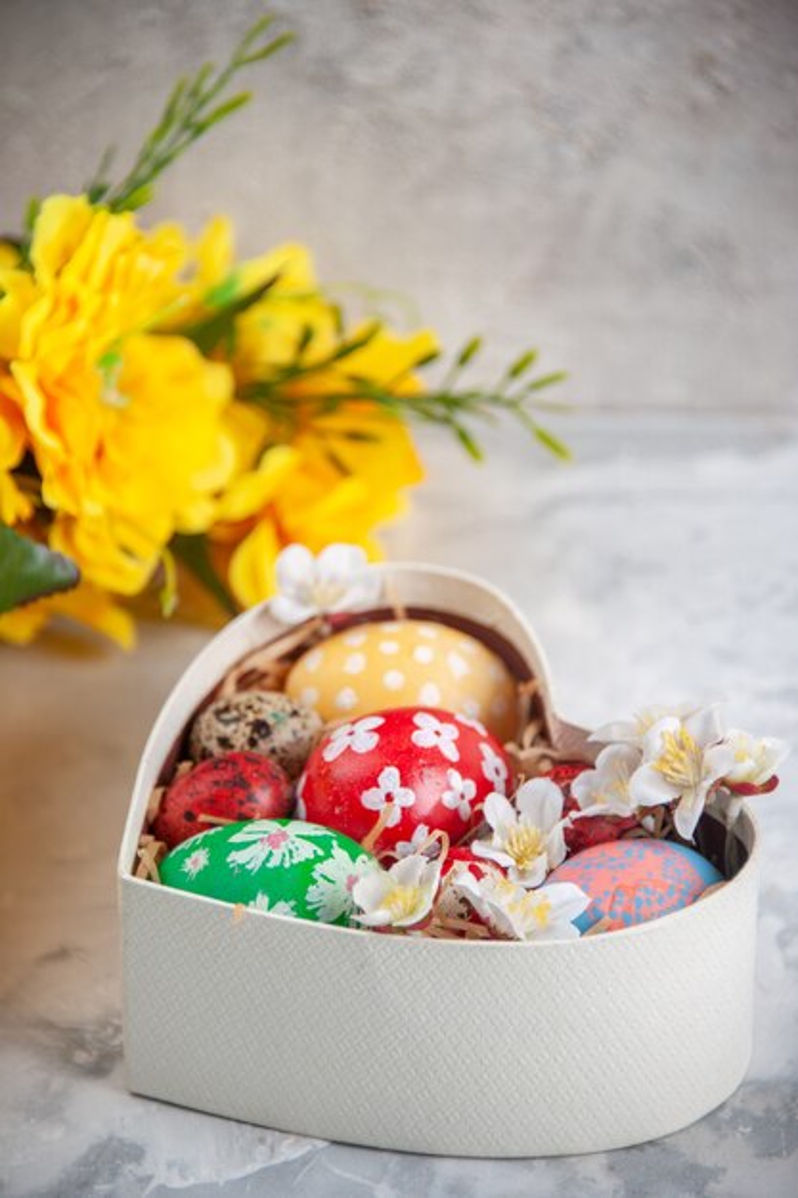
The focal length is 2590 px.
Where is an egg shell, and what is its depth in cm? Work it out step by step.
Position in the image: (406, 674)
Edge pixels: (293, 666), (513, 682)
Span in the image = sqrt((513 - 293)**2 + (682 - 666)**2) = 221 px
Physical span ~ 6.2 cm
Depth = focal length * physical span / span in the image = 2590 * 6.2 / 221 = 72.7 cm
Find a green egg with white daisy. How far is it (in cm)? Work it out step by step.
Position in the image: (272, 867)
Edge pixels: (163, 860), (374, 869)
Span in the image = sqrt((374 - 163)**2 + (869 - 860)**2) = 211 px
Physical span ~ 5.0 cm
Depth = focal length * physical span / span in the image = 2590 * 5.0 / 211 = 61.4 cm
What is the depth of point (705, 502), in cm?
95.3
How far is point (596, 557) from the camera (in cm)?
91.9
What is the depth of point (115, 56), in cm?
94.1
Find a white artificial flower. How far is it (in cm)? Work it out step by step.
Position in the image: (523, 906)
Edge pixels: (454, 888), (576, 917)
Span in the image = sqrt((576 - 454)**2 + (917 - 888)**2) = 125 px
Physical span ~ 2.9 cm
Depth = focal length * physical span / span in the image = 2590 * 2.9 / 125 = 60.1 cm
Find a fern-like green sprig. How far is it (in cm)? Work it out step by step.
Position in the image: (412, 406)
Edge pixels: (247, 387), (561, 406)
Span in the image = sqrt((561 - 247)**2 + (406 - 387)**2) = 315 px
Physical span ~ 10.6 cm
Depth = focal length * physical span / span in the image = 2590 * 10.6 / 315 = 87.2 cm
